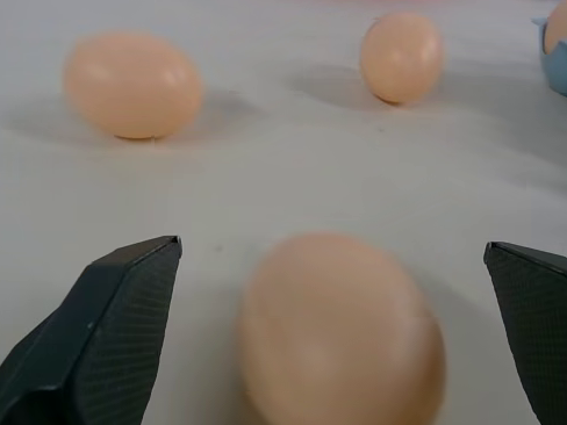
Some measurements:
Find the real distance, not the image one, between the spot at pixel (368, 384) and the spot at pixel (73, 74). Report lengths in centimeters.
14.6 cm.
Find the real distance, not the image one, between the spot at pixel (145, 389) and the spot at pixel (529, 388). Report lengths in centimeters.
6.8 cm.
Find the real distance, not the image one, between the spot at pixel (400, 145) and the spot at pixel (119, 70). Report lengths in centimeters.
11.0 cm.
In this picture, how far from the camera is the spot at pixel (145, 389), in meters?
0.079 m.
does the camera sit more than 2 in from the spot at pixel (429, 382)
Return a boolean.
True
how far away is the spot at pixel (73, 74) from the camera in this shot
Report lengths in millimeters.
164 mm.
